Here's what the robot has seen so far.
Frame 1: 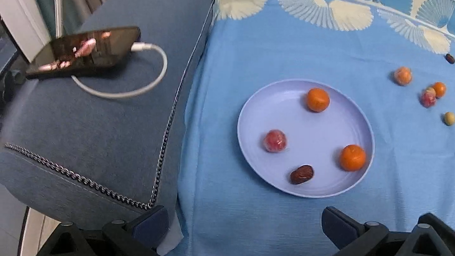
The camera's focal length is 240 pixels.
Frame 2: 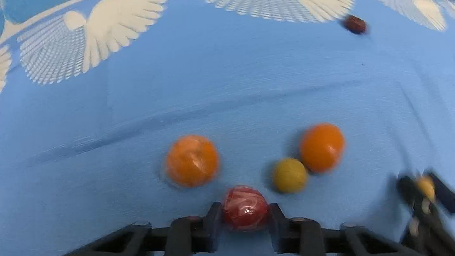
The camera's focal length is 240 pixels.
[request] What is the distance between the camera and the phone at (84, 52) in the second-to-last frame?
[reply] 20.6 centimeters
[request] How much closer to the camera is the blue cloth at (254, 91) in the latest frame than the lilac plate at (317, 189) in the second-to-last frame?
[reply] 8.7 centimeters
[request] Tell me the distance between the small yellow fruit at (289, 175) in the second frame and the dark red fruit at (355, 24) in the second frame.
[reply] 23.0 centimeters
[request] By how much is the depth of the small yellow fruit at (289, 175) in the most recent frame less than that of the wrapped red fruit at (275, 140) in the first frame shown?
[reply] 14.7 centimeters
